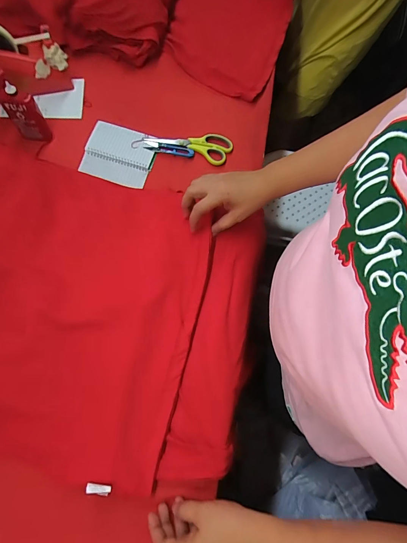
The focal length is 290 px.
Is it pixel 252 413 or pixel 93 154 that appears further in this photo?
pixel 252 413

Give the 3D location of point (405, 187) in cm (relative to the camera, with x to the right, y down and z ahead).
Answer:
(13.5, -5.6, 19.5)

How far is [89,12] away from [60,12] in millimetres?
74

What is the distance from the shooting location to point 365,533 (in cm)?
31.2

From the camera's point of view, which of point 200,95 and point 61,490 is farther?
point 200,95

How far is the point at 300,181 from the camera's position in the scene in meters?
0.467

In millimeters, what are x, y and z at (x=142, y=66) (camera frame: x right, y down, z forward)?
(-143, -482, 685)

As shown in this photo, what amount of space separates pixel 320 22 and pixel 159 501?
1.204m

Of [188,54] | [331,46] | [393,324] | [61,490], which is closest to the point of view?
[393,324]

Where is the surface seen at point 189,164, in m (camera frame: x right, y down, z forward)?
(-0.029, -0.225, 0.614)

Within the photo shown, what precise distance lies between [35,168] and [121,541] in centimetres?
61.8

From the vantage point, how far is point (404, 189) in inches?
7.72

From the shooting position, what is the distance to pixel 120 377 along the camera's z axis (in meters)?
0.470

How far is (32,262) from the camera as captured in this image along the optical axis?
489 millimetres

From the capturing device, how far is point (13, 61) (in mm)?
563

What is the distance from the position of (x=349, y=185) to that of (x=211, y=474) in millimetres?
449

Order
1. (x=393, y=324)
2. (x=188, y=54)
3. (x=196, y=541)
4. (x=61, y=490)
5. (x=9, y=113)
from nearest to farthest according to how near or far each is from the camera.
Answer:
1. (x=393, y=324)
2. (x=196, y=541)
3. (x=61, y=490)
4. (x=9, y=113)
5. (x=188, y=54)

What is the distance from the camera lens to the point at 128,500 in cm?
43.5

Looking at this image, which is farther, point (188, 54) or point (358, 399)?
point (188, 54)

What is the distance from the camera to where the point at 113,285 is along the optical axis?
1.637 feet

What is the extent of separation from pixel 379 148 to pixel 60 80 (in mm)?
657

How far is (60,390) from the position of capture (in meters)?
0.457

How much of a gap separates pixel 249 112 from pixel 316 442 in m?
0.683
